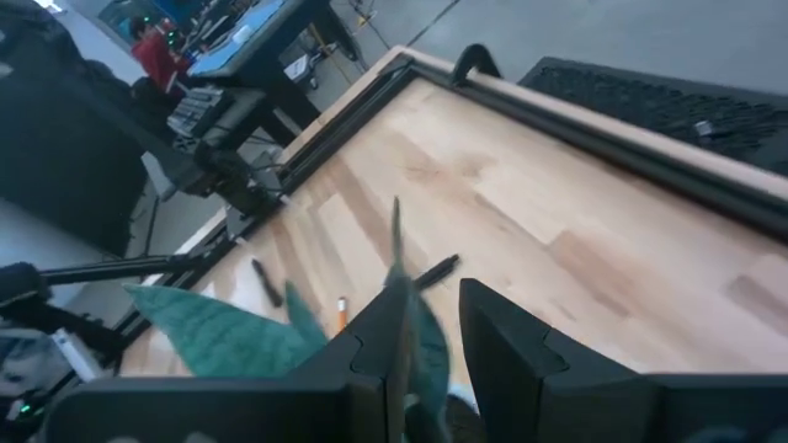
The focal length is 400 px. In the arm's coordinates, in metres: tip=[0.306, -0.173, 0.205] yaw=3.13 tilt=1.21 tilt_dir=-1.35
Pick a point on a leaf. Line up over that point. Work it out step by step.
Leaf: at (230, 343)
Where the gripper would land: below the image
Offset right in the image ~ -0.120 m
Offset up in the image ~ 0.030 m
Image right, in the arm's axes = (cos(yaw), sin(yaw)) = (cos(3.13), sin(3.13)) = (-1.000, 0.012)
Image up, in the arm's axes = (-sin(yaw), cos(yaw)) = (-0.012, -1.000)
Move = offset right * image right + offset up * image up = -0.120 * (-1.000, 0.012) + 0.030 * (-0.012, -1.000) = (0.120, -0.031) m
Target = tip + move = (0.306, -0.173) + (0.120, -0.031) = (0.426, -0.204) m
Length of the move = sqrt(0.120**2 + (-0.031)**2) = 0.124 m
Already lined up (within 0.02 m)? 0.124 >= 0.02, so no
